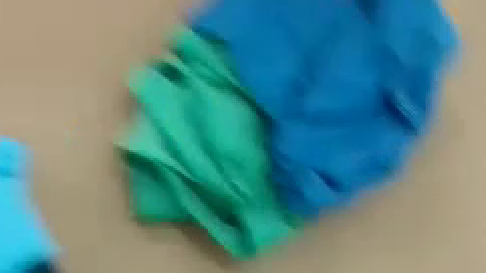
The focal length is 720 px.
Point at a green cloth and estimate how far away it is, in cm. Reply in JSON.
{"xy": [195, 143], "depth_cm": 52.1}
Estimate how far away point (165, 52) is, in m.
0.609
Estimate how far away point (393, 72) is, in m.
0.521
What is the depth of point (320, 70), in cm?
53.0
